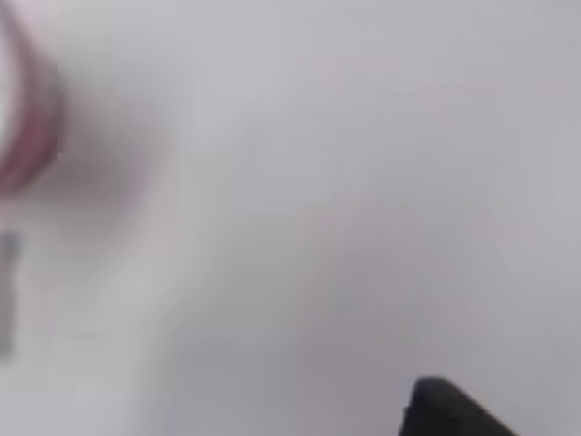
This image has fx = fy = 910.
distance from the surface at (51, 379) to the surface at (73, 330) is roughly 1.8 centimetres
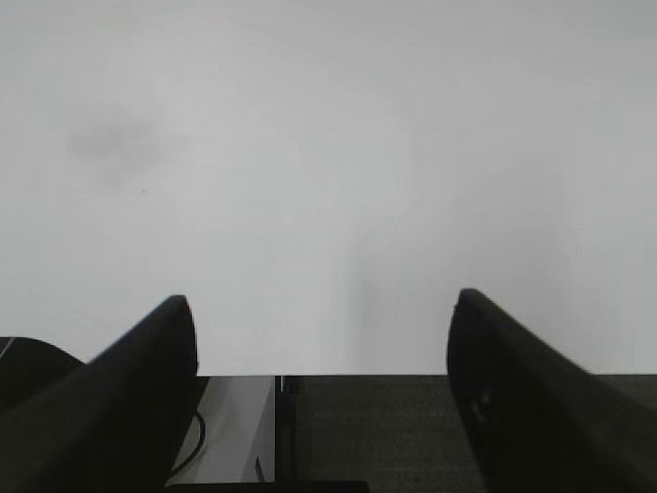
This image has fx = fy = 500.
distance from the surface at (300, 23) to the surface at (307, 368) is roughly 19.6 centimetres
